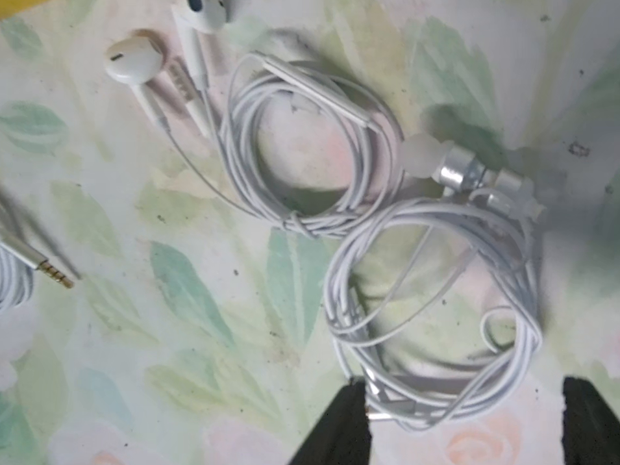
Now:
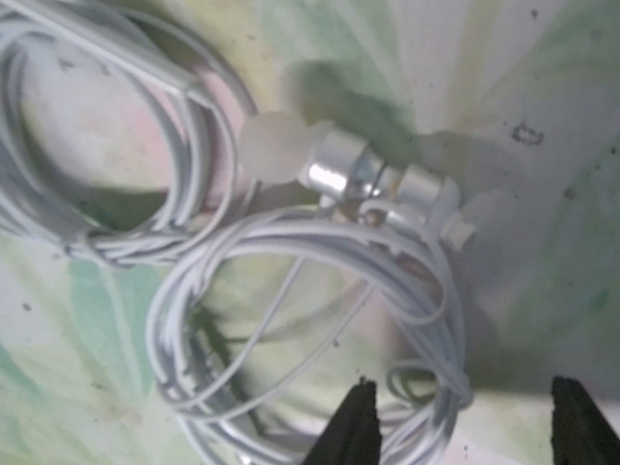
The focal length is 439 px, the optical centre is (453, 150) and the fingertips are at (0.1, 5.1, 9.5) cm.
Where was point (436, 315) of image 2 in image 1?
[517, 272]
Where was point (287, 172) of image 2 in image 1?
[428, 171]
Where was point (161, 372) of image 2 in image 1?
[330, 311]
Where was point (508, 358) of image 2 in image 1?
[569, 313]
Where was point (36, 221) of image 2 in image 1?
[267, 205]
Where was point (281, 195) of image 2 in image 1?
[416, 190]
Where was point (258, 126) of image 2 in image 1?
[410, 143]
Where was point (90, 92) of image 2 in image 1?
[301, 126]
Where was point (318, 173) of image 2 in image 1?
[446, 172]
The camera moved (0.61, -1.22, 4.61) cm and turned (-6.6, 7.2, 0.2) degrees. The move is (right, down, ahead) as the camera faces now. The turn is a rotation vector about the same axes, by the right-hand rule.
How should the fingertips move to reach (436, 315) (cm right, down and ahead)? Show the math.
Match in image 1: (517, 272)
Lens distortion: small
Corrected for the turn = (517, 272) rotated by (6.6, -7.2, -0.2) degrees = (461, 218)
Parallax in y = 218 - 315 = -97 px
Pixels from centre = 218 - 150 = 68 px
Depth = (focal length * move down - pixels from centre * move ahead) / parallax = (439 * (-1.22) - 68 * 4.61) / (-97) = (-535.58 - 313.48) / (-97) = -849.06 / (-97) = 8.8 cm
Right of the camera ~ -0.3 cm
Down from the camera ~ 3.1 cm
From the fingertips = (right, down, depth) - fingertips = (-0.3, 3.1, 8.8) - (0.1, 5.1, 9.5) = (-0.4, -2.0, -0.7) cm
Would closing now pinch that exact spot? no
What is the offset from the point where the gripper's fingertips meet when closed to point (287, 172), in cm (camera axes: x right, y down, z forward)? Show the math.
Match in image 1: (428, 171)
Lens distortion: small
Corrected for the turn = (428, 171) rotated by (6.6, -7.2, -0.2) degrees = (372, 120)
Parallax in x = 372 - 287 = 85 px
Pixels from centre = 372 - 453 = -81 px
Depth = (focal length * move right - pixels from centre * move ahead) / parallax = (439 * 0.61 - (-81) * 4.61) / 85 = (267.79 - (-373.41)) / 85 = 641.2 / 85 = 7.5 cm
Right of the camera = (x - centre x) * depth / focal length = (287 - 453) * 7.5 / 439 = -2.8 cm
Down from the camera = (y - centre y) * depth / focal length = (172 - 150) * 7.5 / 439 = 0.4 cm
From the fingertips = (right, down, depth) - fingertips = (-2.8, 0.4, 7.5) - (0.1, 5.1, 9.5) = (-2.9, -4.7, -2.0) cm
Would closing now pinch that exact spot? no
